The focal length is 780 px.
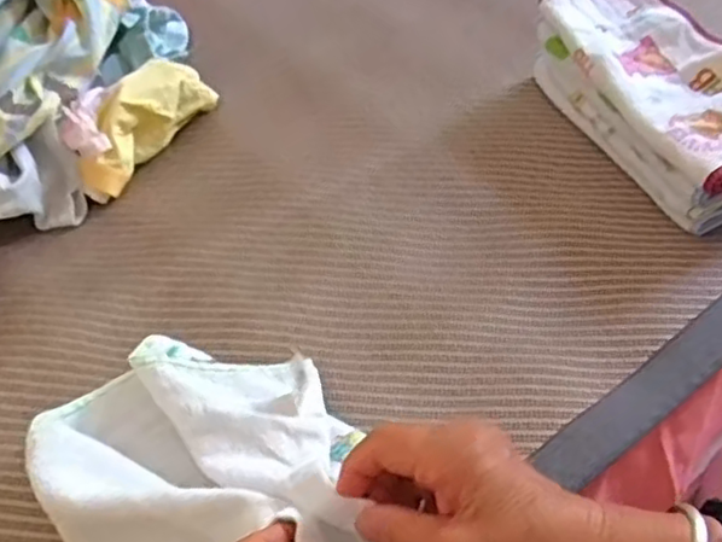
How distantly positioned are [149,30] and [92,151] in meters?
0.19

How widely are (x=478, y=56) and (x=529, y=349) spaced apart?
1.169 feet

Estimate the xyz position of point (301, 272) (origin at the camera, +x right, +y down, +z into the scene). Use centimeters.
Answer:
(-4.4, 0.3, 62.9)

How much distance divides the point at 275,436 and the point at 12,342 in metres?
0.24

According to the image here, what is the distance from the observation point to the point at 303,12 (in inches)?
34.27

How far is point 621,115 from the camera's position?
0.61 meters

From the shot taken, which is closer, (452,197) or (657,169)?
(657,169)

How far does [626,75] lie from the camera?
0.62m

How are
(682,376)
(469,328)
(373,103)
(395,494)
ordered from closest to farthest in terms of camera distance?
1. (395,494)
2. (682,376)
3. (469,328)
4. (373,103)

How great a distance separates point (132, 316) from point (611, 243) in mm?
374

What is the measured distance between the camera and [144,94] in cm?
72.9

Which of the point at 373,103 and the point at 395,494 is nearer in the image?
the point at 395,494

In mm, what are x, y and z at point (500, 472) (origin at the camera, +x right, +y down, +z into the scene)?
(62, 89, 329)

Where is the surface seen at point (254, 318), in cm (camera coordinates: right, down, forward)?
(-7.8, 3.8, 60.5)

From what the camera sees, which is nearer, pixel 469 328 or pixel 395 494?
pixel 395 494

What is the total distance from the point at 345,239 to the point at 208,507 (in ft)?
0.93

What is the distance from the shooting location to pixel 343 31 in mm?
832

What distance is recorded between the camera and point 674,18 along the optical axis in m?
0.65

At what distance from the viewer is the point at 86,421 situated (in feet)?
1.83

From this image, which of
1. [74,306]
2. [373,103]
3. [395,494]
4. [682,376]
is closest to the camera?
[395,494]

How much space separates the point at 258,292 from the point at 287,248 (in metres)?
0.05

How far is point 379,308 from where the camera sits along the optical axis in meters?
0.59

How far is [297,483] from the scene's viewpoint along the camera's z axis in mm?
396
